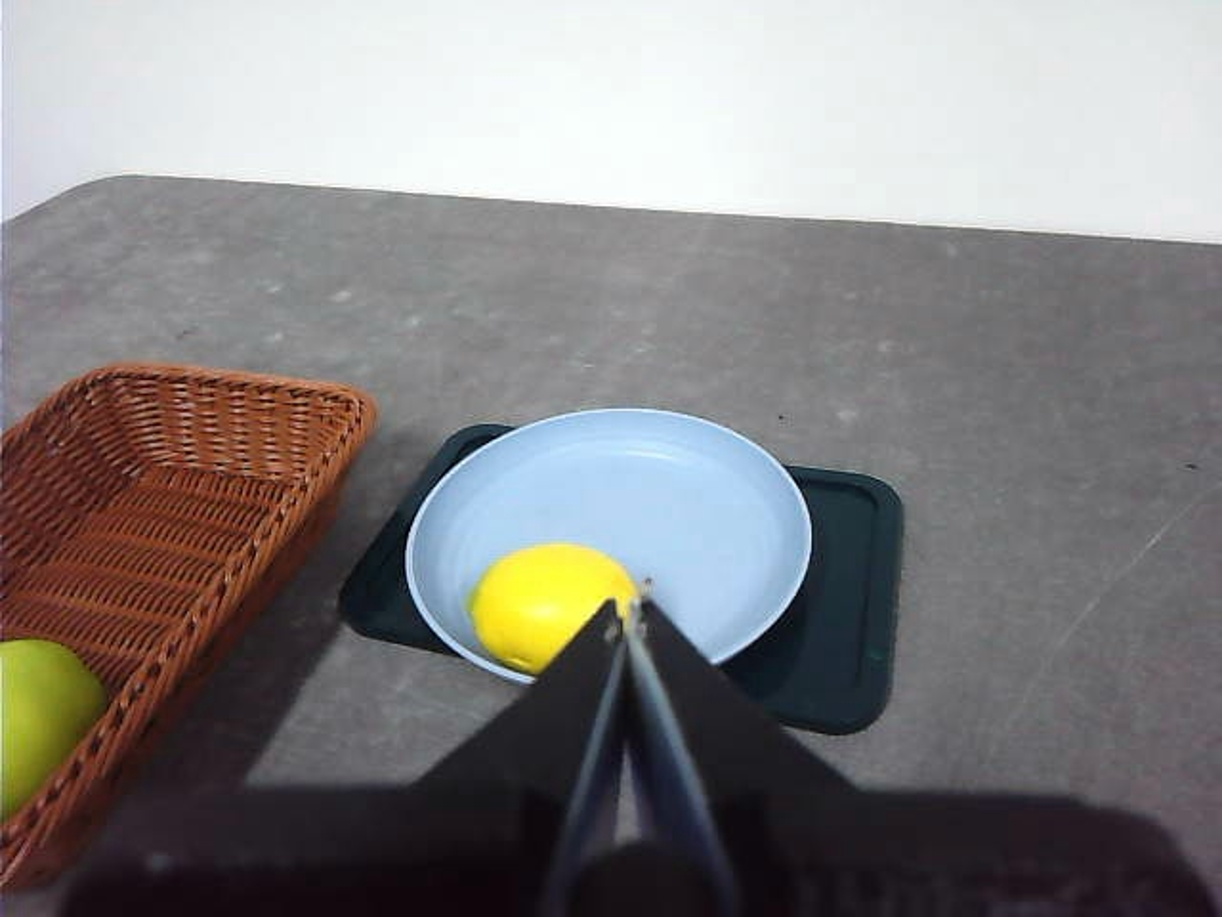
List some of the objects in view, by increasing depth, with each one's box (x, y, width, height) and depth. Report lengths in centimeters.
green apple: [0, 640, 107, 180]; 31.9 cm
yellow lemon: [470, 543, 168, 131]; 35.8 cm
dark green tray: [340, 424, 561, 310]; 38.6 cm
light blue plate: [405, 409, 406, 273]; 46.1 cm
brown wicker basket: [0, 365, 376, 523]; 48.1 cm

